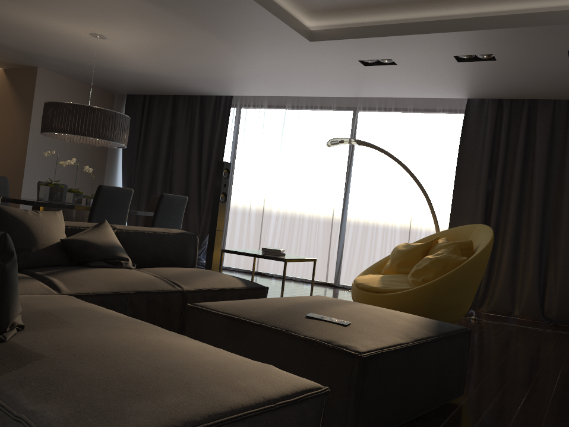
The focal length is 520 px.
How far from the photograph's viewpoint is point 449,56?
4.66 metres

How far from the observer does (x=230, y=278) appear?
3.49 meters

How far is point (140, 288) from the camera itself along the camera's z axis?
2.87 m

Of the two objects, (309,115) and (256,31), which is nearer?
(256,31)

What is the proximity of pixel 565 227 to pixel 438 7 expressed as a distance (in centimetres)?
295

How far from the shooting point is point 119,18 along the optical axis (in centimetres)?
496

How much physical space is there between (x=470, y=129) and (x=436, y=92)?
0.64 m

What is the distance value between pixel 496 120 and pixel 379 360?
4805 mm

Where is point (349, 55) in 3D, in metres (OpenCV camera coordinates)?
(0.63, -1.54, 5.04)

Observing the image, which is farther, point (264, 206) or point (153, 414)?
point (264, 206)

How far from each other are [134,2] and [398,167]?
12.4ft

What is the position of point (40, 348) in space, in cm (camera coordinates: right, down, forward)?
(-67, 37, 152)

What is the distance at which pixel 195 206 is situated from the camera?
8047mm

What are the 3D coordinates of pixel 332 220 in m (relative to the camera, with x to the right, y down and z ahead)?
(0.66, 0.10, 7.17)

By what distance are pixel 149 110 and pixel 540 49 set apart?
20.0 ft

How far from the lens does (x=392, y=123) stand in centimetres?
689

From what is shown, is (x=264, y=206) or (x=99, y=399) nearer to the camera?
(x=99, y=399)

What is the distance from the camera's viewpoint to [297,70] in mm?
5793

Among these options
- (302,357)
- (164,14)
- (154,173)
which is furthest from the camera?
(154,173)

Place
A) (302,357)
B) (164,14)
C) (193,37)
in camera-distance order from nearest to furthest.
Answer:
(302,357) → (164,14) → (193,37)

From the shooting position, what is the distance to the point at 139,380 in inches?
52.1

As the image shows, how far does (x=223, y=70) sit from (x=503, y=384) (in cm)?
465

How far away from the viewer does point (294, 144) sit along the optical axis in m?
7.57
